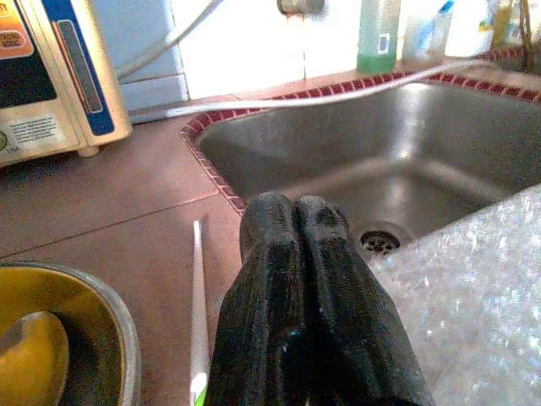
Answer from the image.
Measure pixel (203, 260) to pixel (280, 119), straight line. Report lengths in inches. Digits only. 11.5
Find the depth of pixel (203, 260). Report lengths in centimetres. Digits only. 19.7
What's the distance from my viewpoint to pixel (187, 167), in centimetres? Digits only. 29.9
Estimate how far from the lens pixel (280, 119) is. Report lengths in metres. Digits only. 0.446
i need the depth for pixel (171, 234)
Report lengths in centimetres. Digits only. 22.0
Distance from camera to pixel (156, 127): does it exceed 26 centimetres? Yep.
